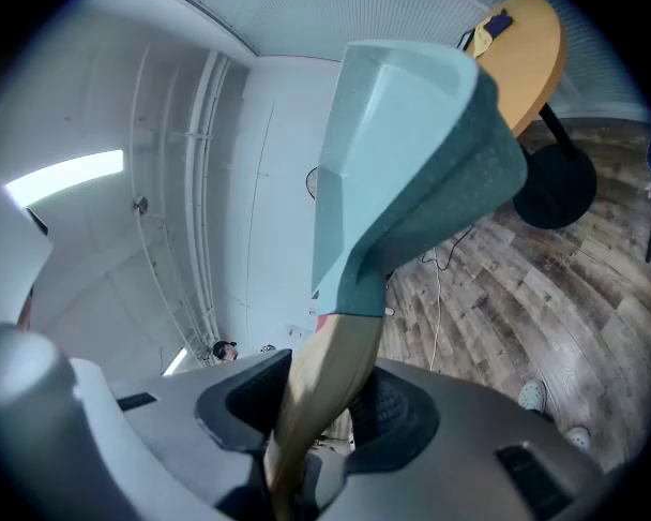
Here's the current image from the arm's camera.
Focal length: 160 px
Who's closer to the camera, pixel [245, 314] or pixel [182, 257]?
Pixel [182, 257]
between pixel [203, 241] and pixel [192, 178] which is further from camera
Pixel [203, 241]
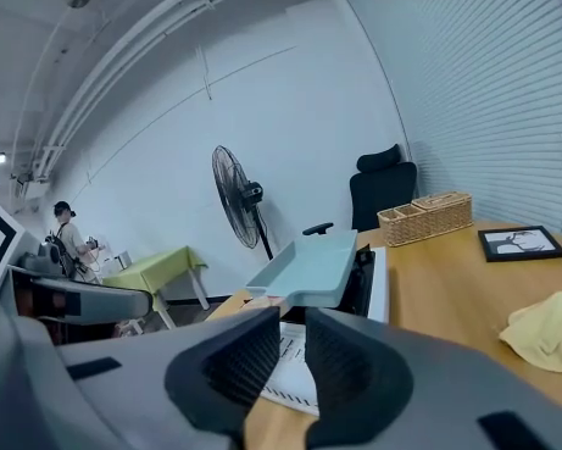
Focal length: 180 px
Who's closer to the camera, pixel [257, 246] or pixel [328, 132]?
Pixel [328, 132]
between pixel [457, 132] and pixel [140, 117] which is further from camera
Pixel [140, 117]
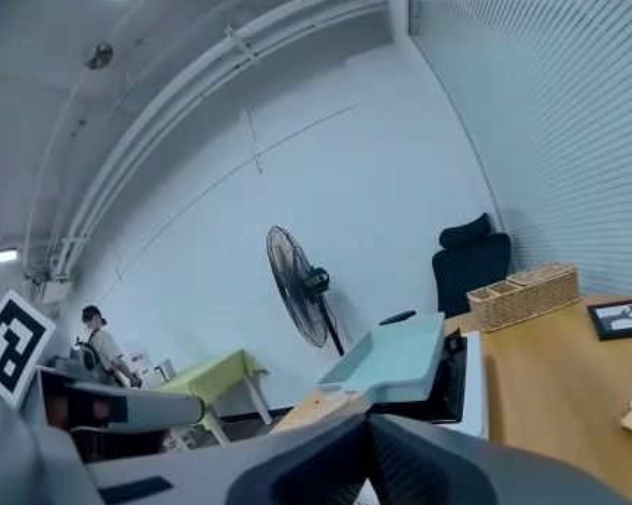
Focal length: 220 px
Who's closer to the camera, pixel [300, 171] or pixel [202, 289]?
Pixel [300, 171]
between pixel [401, 269] and pixel [315, 241] which is further from camera
Pixel [315, 241]
